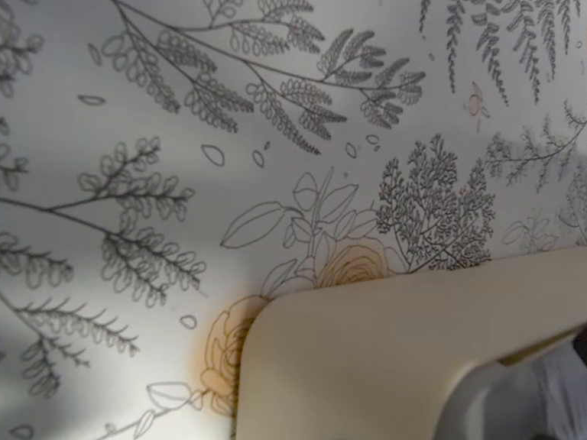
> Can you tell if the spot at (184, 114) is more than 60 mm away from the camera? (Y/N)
Y
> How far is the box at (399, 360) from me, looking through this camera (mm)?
101 mm
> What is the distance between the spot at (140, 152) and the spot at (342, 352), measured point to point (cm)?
5.7 cm
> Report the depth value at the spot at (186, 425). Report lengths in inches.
4.9 in
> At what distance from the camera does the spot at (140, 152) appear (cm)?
10.7 cm
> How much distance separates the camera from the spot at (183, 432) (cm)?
12.4 cm
